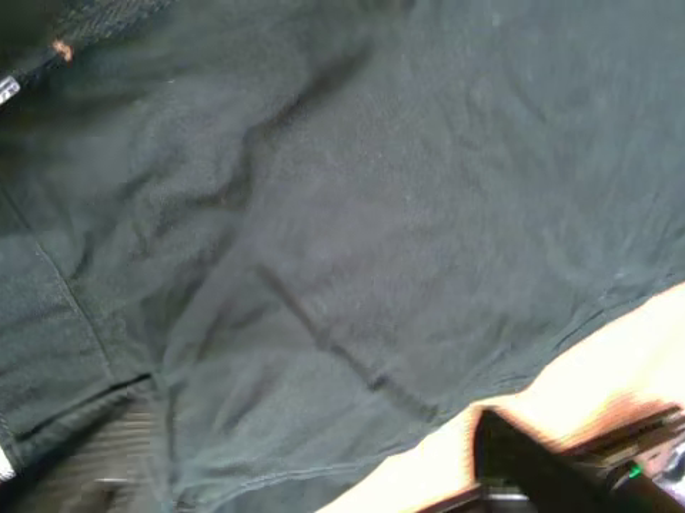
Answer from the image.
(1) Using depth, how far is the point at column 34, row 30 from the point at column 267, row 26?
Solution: approximately 6 centimetres
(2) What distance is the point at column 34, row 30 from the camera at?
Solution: approximately 11 centimetres
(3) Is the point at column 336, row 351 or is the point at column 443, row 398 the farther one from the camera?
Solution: the point at column 443, row 398
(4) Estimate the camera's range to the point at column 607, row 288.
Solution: approximately 32 centimetres
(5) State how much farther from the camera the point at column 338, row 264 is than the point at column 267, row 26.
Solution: approximately 5 centimetres
